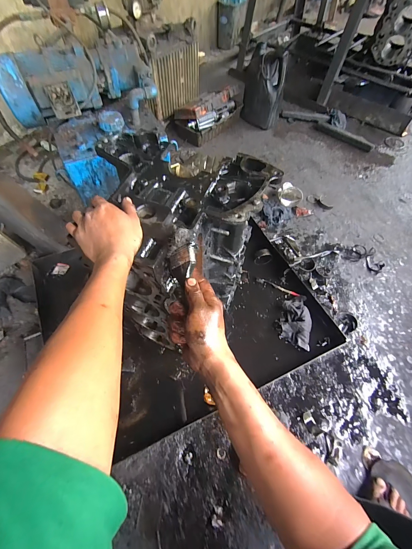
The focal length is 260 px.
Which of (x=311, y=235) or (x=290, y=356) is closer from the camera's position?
(x=290, y=356)

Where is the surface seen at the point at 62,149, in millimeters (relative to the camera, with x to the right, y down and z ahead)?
(-470, -407, 840)

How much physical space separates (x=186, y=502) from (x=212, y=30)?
274.6 cm

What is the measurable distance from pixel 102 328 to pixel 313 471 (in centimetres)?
26.8

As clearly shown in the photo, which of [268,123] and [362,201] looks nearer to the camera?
[362,201]

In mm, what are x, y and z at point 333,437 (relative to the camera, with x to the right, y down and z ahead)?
(341, 434, 684)

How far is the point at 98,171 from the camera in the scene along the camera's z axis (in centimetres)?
88.1

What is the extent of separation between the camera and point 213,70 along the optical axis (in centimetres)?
188.5

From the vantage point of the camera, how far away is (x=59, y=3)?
868 mm

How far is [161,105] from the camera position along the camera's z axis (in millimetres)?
1332

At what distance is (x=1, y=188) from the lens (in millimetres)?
1150

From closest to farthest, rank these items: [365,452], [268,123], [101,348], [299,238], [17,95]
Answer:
[101,348], [365,452], [17,95], [299,238], [268,123]

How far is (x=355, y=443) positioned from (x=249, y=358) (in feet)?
1.135

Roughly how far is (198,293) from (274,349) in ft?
1.746

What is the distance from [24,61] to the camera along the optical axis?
0.763m

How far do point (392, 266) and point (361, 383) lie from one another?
0.500 m

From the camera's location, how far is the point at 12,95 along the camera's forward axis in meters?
0.762

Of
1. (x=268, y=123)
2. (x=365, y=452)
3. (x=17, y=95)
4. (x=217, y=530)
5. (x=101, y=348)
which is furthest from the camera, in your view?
(x=268, y=123)

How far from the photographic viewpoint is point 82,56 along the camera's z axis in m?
0.814

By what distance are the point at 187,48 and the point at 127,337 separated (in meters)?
1.404

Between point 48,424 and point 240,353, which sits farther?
point 240,353

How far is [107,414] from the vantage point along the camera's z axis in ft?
0.648

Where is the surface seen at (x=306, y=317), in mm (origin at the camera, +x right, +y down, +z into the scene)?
(318, 137, 811)
